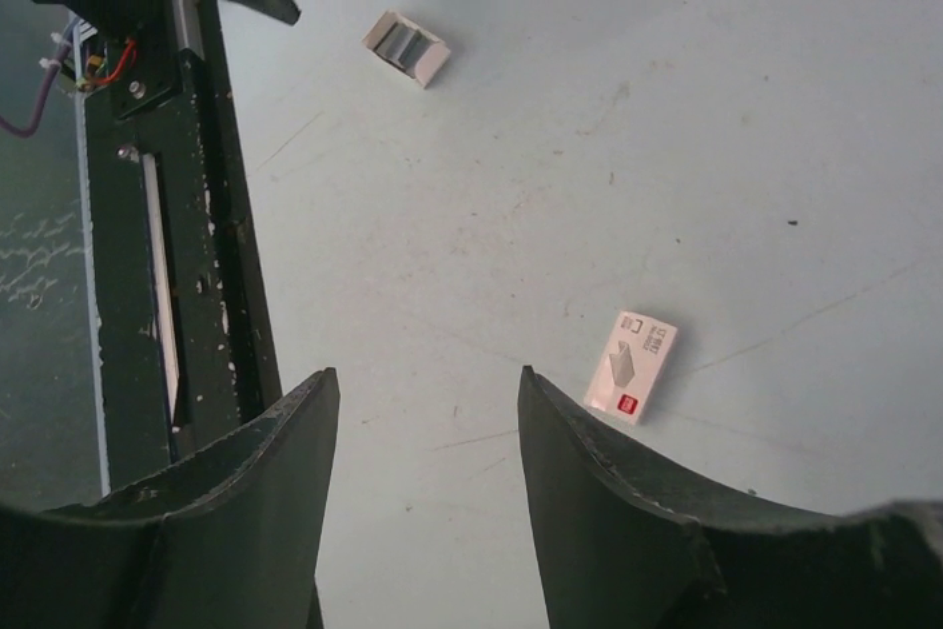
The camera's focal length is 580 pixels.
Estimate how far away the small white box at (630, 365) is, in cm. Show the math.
Physical size ≈ 2.9 cm
Opposite edges: (602, 354), (658, 377)
Size in pixels = √((658 − 602)² + (377 − 354)²) = 61 px
Distance from the camera = focal length × physical size ÷ size in pixels = 580 × 2.9 ÷ 61 = 27.6 cm
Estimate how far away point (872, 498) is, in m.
0.262
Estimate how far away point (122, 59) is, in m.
0.495
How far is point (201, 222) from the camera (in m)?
0.441
